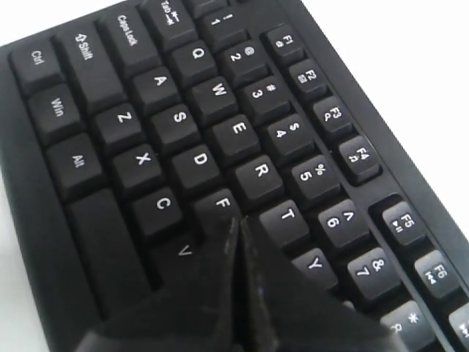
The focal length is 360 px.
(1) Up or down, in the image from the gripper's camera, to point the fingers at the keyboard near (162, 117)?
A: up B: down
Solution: A: up
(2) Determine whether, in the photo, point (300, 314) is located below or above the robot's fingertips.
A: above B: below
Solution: B: below
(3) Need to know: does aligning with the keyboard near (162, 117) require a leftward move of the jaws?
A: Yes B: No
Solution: A: Yes
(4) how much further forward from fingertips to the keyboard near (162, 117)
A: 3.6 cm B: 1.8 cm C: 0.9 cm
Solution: A: 3.6 cm
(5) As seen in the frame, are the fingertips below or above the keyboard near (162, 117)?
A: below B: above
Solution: A: below
